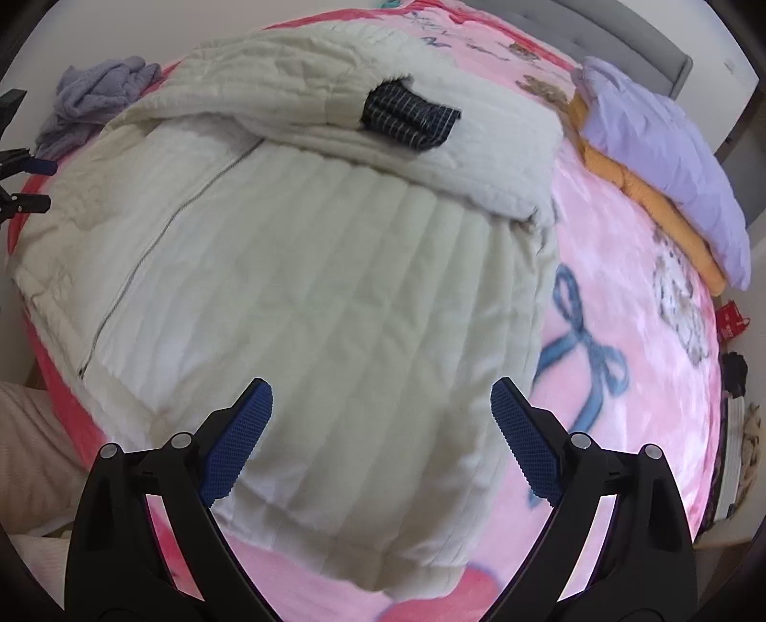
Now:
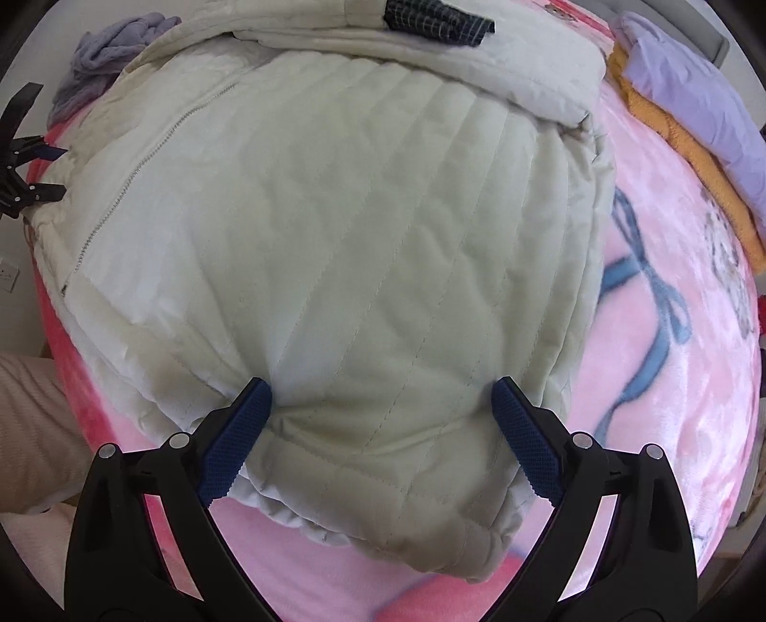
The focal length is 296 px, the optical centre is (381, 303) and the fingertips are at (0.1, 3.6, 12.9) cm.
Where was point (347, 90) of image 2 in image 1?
[325, 201]
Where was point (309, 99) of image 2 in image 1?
[293, 210]
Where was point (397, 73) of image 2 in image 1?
[368, 181]
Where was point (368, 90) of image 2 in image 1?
[343, 199]
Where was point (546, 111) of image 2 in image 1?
[498, 209]
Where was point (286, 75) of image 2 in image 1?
[270, 178]
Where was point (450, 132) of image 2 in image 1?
[411, 248]
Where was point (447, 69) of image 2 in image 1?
[413, 173]
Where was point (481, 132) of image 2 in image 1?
[439, 242]
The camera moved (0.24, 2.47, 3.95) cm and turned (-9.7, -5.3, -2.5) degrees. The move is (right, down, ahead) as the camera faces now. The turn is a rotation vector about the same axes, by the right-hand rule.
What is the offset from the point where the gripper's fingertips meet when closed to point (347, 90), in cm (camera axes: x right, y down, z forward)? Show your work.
Match in image 1: (325, 201)
Lens distortion: too large to triangulate
Depth by eye ≈ 14.8 cm
Right of the camera ≈ -2.1 cm
Down from the camera ≈ -13.3 cm
From the fingertips = (right, down, depth) - fingertips = (-2.1, -13.3, 14.8) - (0.1, 3.6, 12.9) = (-2.2, -16.9, 1.9) cm
Between the fingers? no
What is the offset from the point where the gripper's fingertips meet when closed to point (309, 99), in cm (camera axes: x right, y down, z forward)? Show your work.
Match in image 1: (293, 210)
Lens distortion: too large to triangulate
Depth by eye ≈ 14.7 cm
Right of the camera ≈ -4.5 cm
Down from the camera ≈ -12.7 cm
From the fingertips = (right, down, depth) - fingertips = (-4.5, -12.7, 14.7) - (0.1, 3.6, 12.9) = (-4.6, -16.3, 1.8) cm
Between the fingers? no
